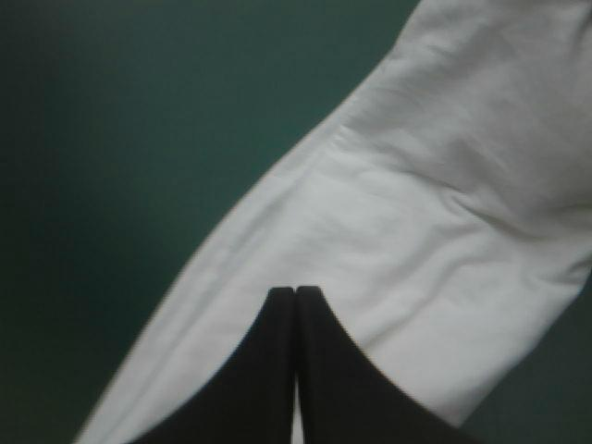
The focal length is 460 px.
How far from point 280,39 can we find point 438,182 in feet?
0.474

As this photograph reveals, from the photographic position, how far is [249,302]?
26.1 cm

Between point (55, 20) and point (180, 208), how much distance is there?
18.3 centimetres

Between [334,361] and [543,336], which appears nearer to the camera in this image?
[334,361]

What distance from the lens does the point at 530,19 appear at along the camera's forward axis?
268 millimetres

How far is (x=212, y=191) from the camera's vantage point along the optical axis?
0.286 metres

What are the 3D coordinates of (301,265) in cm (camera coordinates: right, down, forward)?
(0.5, 3.8, 26.3)

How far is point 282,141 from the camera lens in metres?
0.290

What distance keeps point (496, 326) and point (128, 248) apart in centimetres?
21.2

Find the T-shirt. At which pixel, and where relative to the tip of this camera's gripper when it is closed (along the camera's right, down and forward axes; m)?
(416, 213), offset (0.069, -0.024, 0.142)

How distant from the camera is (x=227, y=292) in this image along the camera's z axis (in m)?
0.265

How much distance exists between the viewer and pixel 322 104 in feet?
0.964

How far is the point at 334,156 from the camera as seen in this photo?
280mm

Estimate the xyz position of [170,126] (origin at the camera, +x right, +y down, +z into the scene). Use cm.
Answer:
(-8.0, -4.8, 30.3)

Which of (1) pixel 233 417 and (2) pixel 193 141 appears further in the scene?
(2) pixel 193 141

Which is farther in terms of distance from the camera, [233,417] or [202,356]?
[202,356]

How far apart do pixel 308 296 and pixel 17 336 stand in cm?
24.1

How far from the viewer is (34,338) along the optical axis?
272 mm
